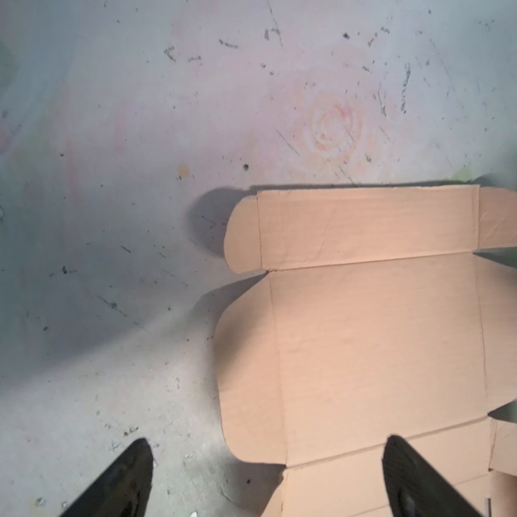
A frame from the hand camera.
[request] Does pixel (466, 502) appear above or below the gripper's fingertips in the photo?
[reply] below
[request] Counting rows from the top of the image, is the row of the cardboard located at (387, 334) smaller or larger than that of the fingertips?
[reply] smaller
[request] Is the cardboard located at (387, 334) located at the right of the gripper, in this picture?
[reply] yes
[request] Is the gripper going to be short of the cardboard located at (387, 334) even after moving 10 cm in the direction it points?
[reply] no
